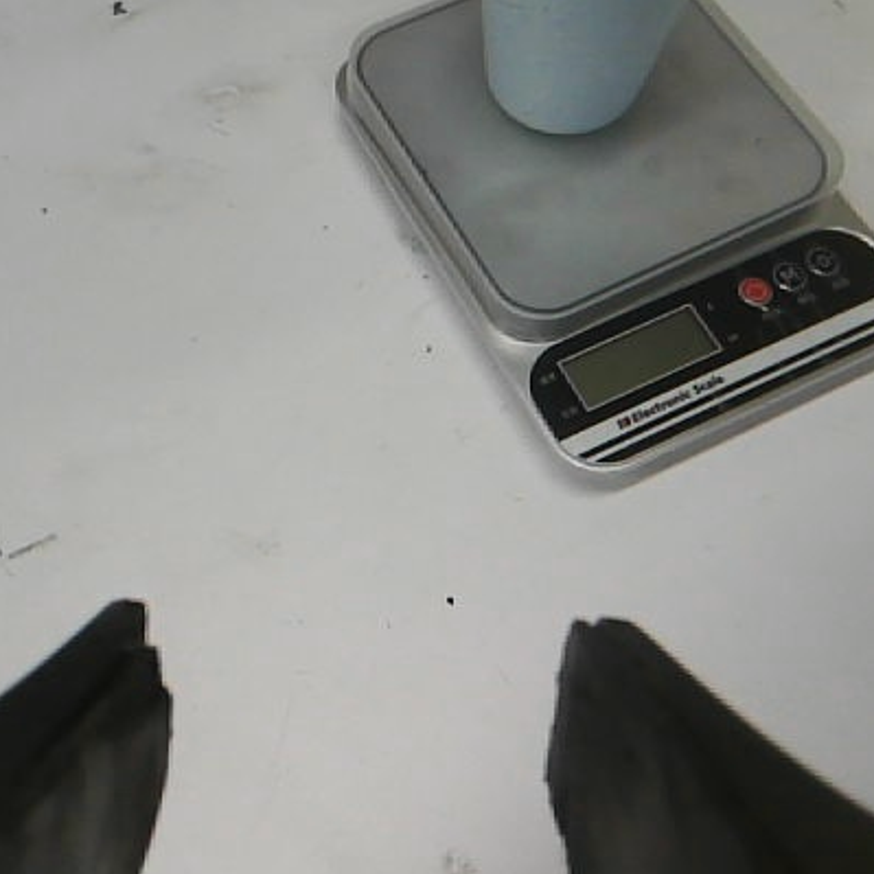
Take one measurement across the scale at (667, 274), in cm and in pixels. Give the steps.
True size ≈ 14.5 cm
Edge pixels: (461, 296), (789, 94)
Apparent size = √((789 - 461)² + (296 - 94)²) = 385 px
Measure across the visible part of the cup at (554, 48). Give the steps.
True size ≈ 5.9 cm
Edge pixels: (485, 48), (662, 48)
Apparent size = 662 - 485 = 177 px
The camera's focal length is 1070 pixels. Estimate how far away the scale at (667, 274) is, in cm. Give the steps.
Depth = focal length × true size / apparent size = 1070 × 14.5 / 385 = 40.3 cm
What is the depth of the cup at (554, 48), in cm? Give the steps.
Depth = focal length × true size / apparent size = 1070 × 5.9 / 177 = 35.7 cm
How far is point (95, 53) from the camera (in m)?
0.463
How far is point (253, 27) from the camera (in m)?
0.469
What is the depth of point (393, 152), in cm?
39.9
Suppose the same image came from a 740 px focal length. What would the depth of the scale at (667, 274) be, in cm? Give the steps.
Depth = focal length × true size / apparent size = 740 × 14.5 / 385 = 27.9 cm
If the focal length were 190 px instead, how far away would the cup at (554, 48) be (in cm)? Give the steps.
Depth = focal length × true size / apparent size = 190 × 5.9 / 177 = 6.3 cm
